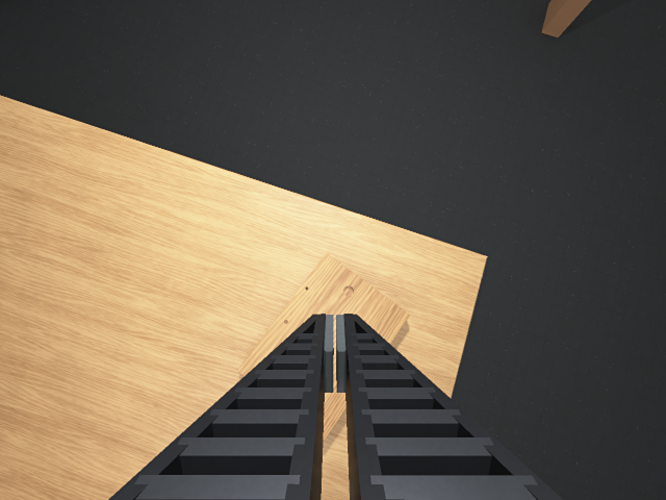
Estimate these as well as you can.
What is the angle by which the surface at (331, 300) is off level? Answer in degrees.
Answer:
About 0 deg
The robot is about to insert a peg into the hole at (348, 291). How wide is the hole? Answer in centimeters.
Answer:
About 1.4 centimetres
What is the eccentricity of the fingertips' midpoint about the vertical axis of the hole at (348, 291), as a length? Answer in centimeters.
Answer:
About 3.4 centimetres
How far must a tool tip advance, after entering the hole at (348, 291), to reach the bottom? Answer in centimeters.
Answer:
About 0.4 centimetres
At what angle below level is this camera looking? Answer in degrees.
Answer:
About 81 deg
